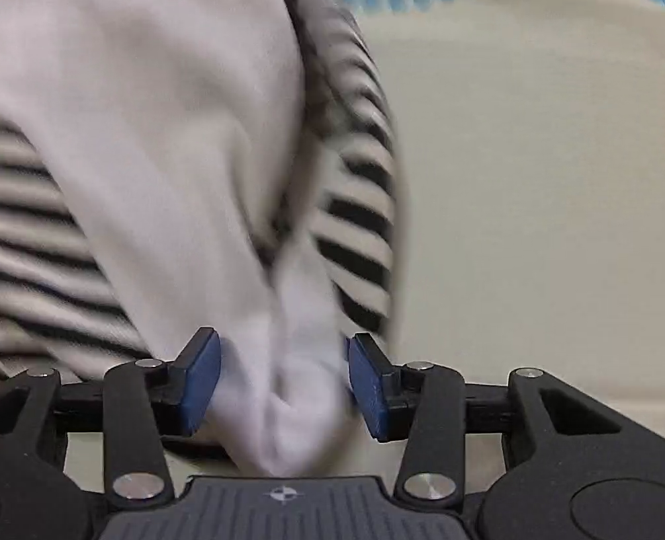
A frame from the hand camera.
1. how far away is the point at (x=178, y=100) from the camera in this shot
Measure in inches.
About 6.2 inches from the camera.
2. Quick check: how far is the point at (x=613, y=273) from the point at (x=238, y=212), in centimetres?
~14.9 centimetres
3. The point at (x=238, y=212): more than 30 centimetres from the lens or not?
nope
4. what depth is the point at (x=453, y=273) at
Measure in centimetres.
It's roughly 18.9 centimetres from the lens.
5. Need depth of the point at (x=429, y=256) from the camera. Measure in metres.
Its depth is about 0.193 metres.
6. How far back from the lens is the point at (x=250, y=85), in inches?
It's roughly 6.2 inches from the lens.
